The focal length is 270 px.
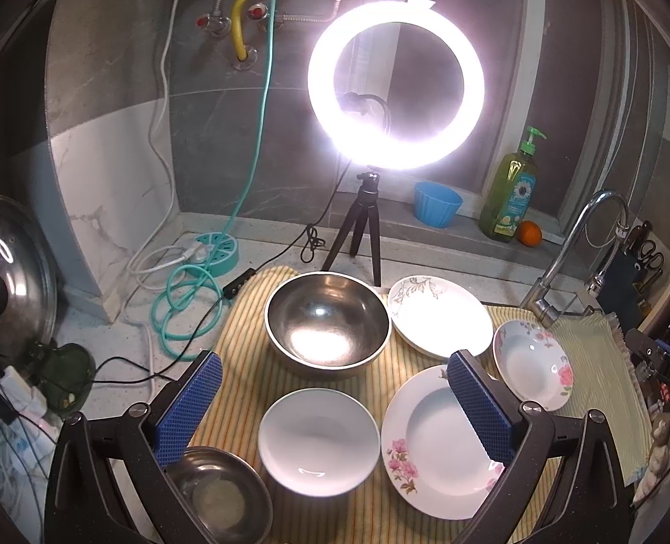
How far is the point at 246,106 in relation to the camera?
0.419m

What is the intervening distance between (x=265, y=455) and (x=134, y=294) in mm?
406

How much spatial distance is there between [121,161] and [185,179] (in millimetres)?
193

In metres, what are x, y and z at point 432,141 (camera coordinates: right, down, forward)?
(0.151, -0.202, 0.362)

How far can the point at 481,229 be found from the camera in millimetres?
586

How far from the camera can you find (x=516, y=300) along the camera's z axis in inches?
21.17

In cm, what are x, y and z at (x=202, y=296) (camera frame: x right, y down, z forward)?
(-23.4, 4.2, 43.3)

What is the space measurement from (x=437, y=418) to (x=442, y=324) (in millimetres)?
170

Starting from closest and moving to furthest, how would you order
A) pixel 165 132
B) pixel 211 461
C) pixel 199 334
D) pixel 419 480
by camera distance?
pixel 211 461, pixel 419 480, pixel 199 334, pixel 165 132

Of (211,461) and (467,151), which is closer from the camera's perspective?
(211,461)

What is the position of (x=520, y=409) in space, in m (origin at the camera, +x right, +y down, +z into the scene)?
(0.057, 0.043, 0.060)

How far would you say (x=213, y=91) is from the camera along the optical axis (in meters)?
0.395

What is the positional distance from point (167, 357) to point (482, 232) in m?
0.699

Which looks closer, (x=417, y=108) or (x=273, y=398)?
(x=273, y=398)

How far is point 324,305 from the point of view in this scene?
14.14 inches

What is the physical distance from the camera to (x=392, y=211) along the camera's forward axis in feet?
1.946

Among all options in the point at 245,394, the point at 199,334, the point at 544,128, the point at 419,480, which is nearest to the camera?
the point at 419,480

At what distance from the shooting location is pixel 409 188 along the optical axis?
62.1 centimetres

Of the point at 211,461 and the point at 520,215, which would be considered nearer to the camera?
the point at 211,461

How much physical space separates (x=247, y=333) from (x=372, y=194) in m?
0.288

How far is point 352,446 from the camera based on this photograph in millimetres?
228

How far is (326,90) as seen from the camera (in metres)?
0.303

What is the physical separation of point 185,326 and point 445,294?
450mm
